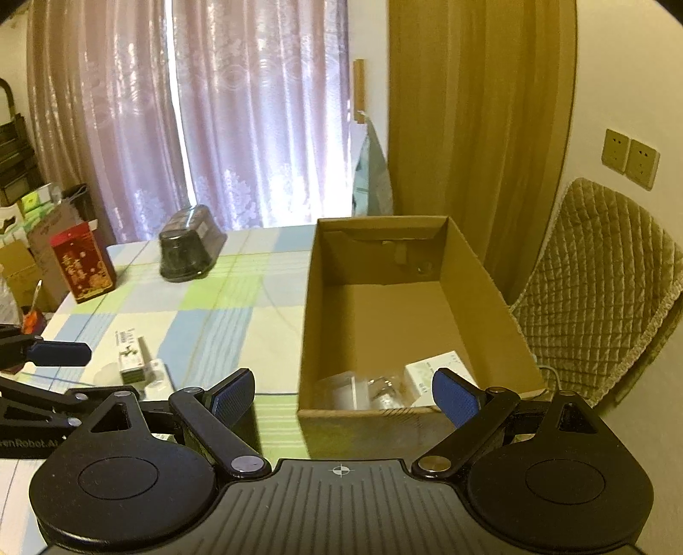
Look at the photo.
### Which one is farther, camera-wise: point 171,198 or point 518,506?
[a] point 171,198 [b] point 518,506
a

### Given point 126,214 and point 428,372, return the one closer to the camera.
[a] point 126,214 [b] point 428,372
b

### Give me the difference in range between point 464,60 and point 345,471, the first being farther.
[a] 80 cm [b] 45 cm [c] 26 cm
b

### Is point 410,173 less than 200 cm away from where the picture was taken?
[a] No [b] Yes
b

